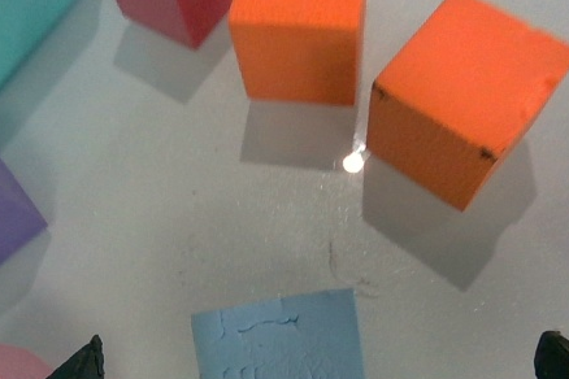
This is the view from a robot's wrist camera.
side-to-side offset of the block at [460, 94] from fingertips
7.5 cm right.
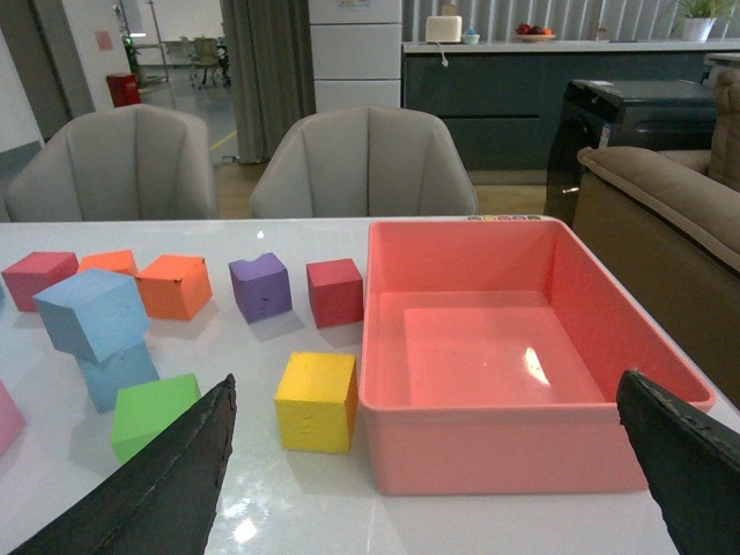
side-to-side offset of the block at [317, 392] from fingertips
5.3 cm left.
